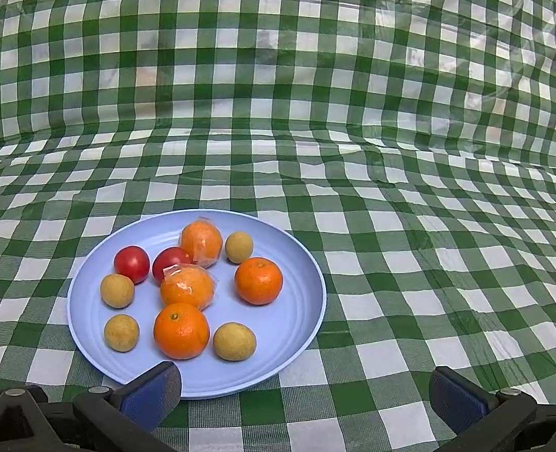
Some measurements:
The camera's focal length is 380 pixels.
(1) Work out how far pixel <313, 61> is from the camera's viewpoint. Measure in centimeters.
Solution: 56.0 centimeters
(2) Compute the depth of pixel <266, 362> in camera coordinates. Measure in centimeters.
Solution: 24.6 centimeters
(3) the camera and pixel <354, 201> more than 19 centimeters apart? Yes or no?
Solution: Yes
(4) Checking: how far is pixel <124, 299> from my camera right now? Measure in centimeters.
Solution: 27.1 centimeters
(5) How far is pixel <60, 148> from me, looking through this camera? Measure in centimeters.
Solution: 51.6 centimeters
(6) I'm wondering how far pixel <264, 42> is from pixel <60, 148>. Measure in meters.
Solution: 0.348 meters
